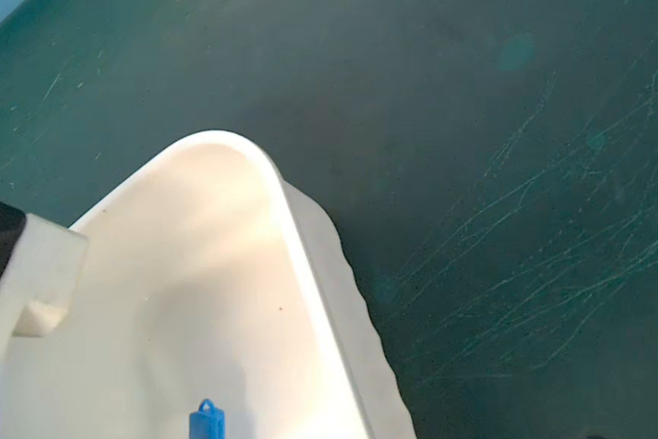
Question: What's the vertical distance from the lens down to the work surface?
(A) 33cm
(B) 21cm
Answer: B

